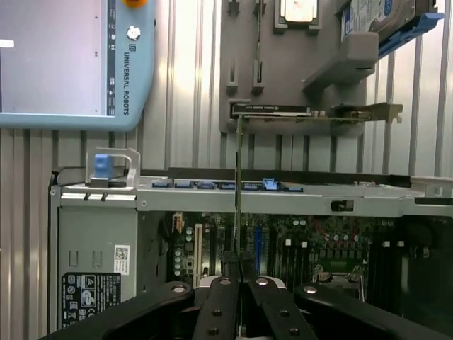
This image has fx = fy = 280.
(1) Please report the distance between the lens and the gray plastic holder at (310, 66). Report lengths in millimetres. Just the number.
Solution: 392
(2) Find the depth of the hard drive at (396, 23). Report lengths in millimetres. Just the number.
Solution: 268
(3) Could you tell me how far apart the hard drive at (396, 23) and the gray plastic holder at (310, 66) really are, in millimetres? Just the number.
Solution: 133
